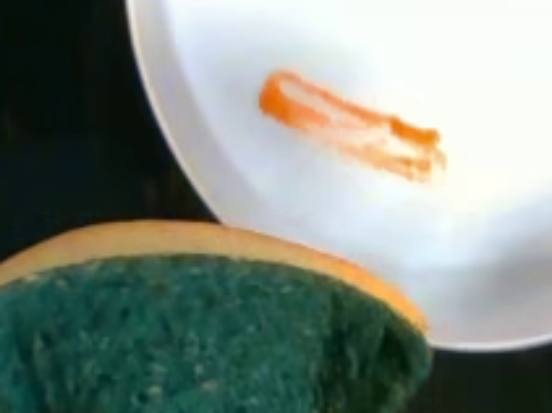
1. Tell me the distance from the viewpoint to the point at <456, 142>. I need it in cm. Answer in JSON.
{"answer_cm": 26.2}
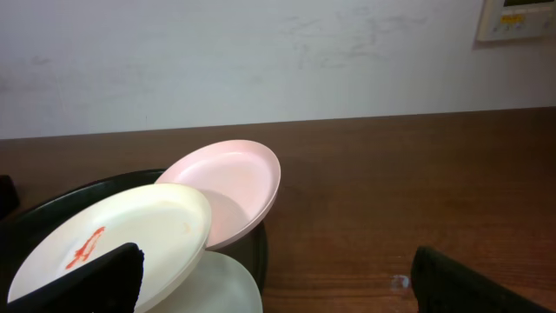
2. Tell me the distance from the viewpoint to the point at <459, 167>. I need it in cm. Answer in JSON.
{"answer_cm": 41.6}
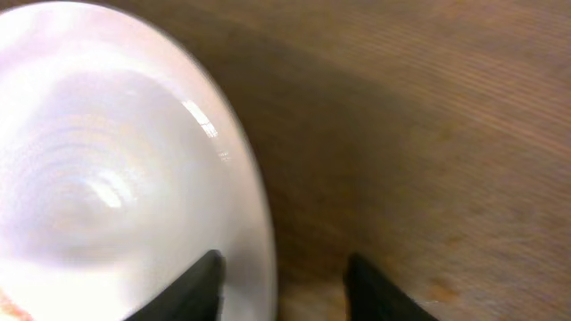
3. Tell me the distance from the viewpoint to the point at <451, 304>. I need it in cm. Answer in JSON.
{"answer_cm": 11.2}
